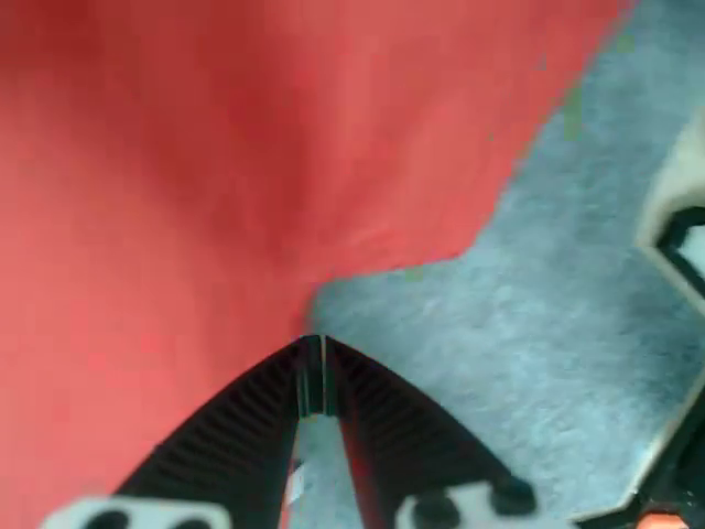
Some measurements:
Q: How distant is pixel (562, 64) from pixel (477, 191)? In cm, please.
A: approx 4.1 cm
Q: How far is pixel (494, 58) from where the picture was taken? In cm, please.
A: Its depth is about 13.6 cm.
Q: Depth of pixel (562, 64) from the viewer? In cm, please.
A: Around 13.8 cm.
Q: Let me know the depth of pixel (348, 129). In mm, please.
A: I'd estimate 144 mm.
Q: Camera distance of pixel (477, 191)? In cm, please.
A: Depth: 15.4 cm.
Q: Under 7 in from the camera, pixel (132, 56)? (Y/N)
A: Y
